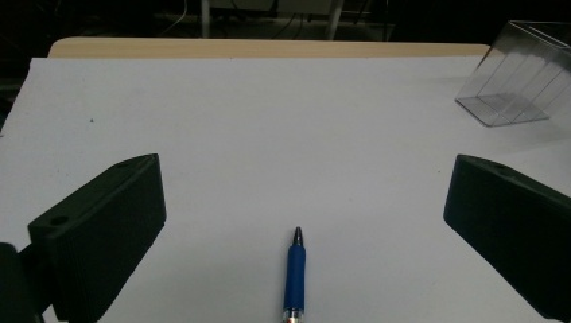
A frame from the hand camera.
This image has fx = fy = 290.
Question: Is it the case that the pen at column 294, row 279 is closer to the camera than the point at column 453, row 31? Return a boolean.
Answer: True

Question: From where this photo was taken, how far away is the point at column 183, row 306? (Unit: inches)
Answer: The camera is separated from the point at column 183, row 306 by 6.3 inches.

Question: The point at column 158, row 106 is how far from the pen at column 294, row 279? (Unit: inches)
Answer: The distance from the pen at column 294, row 279 to the point at column 158, row 106 is 8.0 inches.

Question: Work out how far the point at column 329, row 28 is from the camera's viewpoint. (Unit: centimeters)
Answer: The distance between the lens and the point at column 329, row 28 is 173.7 centimeters.

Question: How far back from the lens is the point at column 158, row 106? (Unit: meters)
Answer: The point at column 158, row 106 has a depth from the camera of 0.275 meters.

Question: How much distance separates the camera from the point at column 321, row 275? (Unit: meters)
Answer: The point at column 321, row 275 appears at a camera distance of 0.187 meters.

